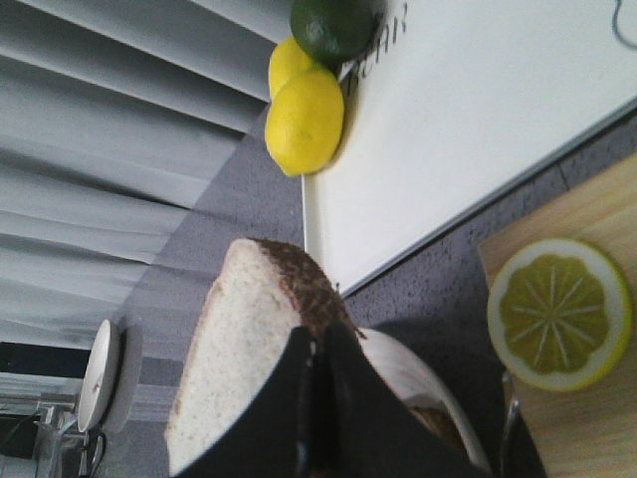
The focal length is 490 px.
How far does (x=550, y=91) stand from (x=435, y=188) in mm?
82

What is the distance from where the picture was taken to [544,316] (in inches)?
7.70

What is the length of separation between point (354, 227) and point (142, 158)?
16.89 inches

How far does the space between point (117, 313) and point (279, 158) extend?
0.855m

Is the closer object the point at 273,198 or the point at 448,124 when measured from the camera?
the point at 448,124

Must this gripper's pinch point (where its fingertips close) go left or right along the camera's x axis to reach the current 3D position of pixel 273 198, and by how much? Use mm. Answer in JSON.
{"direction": "left", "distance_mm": 48}

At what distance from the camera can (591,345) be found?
0.583 feet

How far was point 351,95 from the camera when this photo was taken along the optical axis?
1.370 ft

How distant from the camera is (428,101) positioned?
32.4 centimetres

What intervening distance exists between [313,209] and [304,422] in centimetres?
34.3

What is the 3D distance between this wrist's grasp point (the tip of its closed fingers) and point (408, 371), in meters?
0.147

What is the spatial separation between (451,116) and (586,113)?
9.1cm

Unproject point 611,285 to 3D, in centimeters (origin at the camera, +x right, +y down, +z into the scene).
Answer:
(10.6, 2.1, 17.7)

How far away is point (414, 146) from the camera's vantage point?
32.4 cm

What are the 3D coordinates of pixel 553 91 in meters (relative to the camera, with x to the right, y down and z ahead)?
(0.115, -0.066, 0.239)

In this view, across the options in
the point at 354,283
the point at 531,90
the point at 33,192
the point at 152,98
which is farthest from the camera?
the point at 33,192

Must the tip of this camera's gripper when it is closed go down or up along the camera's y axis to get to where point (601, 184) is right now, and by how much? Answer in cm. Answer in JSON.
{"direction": "up", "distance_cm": 4.9}

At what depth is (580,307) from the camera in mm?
184

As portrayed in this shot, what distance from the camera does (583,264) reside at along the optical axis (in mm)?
188

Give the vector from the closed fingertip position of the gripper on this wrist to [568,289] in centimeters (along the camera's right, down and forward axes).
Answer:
(9.5, -0.8, 7.4)

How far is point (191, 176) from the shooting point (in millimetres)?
730

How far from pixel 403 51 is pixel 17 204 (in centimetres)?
65.2

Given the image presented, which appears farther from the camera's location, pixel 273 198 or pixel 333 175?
pixel 273 198

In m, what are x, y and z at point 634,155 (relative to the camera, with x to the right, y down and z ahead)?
(0.119, -0.027, 0.184)

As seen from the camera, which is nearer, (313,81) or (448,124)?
(448,124)

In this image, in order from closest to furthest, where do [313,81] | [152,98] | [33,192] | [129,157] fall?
[313,81] → [152,98] → [129,157] → [33,192]

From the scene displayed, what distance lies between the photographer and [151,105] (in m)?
0.623
